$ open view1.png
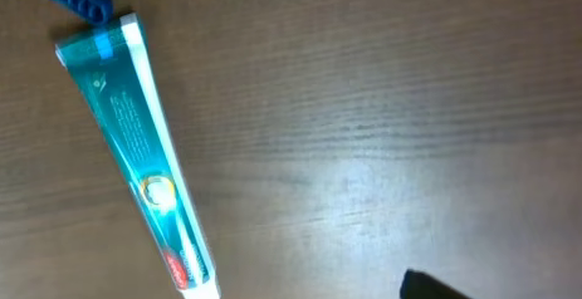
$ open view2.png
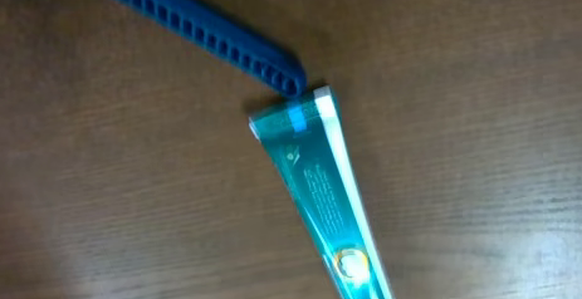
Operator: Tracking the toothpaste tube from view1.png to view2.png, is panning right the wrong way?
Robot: No.
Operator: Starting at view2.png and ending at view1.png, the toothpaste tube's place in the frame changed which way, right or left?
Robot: Left.
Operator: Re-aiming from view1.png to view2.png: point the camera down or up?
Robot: Up.
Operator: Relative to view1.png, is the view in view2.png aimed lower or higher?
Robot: Higher.
